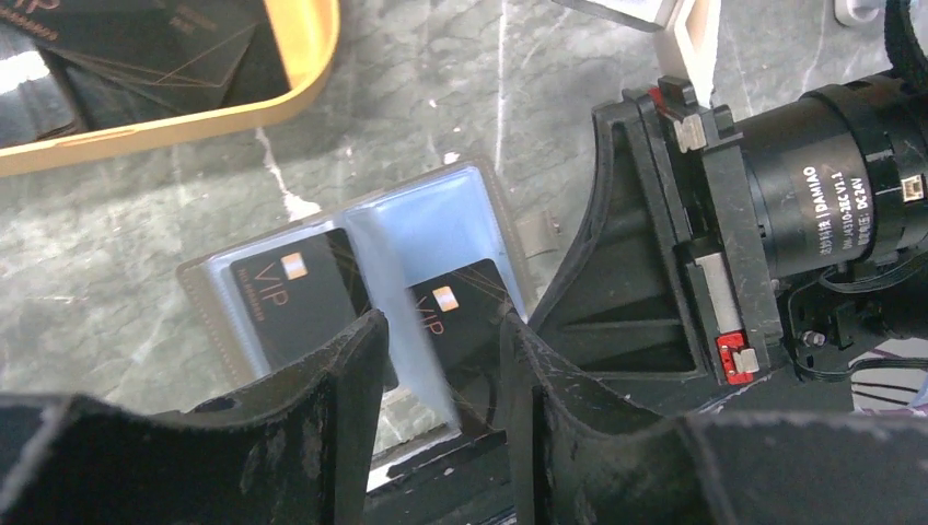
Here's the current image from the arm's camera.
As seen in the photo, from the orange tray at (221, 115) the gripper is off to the right.
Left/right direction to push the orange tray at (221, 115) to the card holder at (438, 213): right.
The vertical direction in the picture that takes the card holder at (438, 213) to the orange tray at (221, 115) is up.
